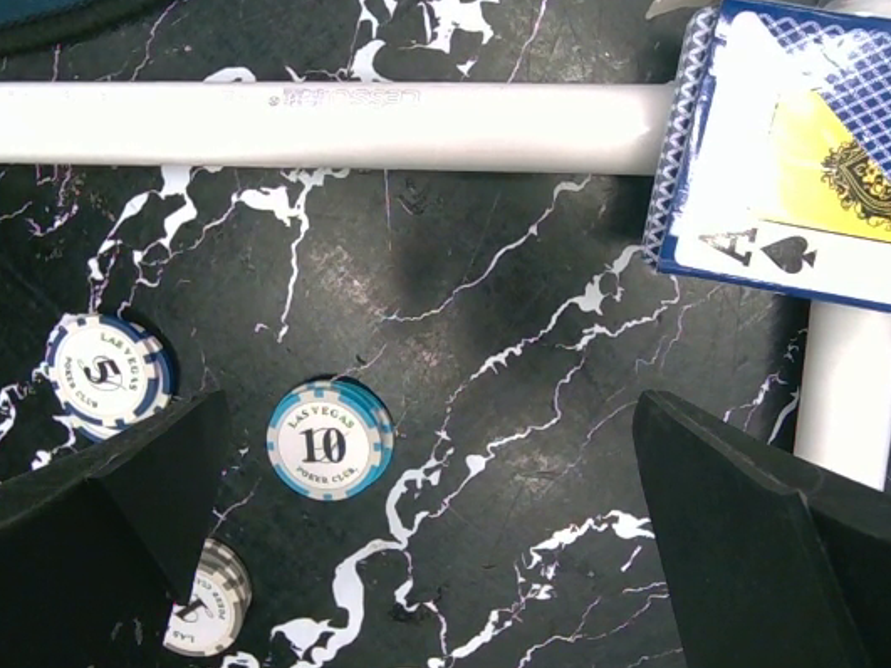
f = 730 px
- For the next grasp on the blue-backed card pack, shift left or shift right?
- Right
- How far past the fingertips, in the pointing direction, is the blue-backed card pack?
- Approximately 2.1 inches
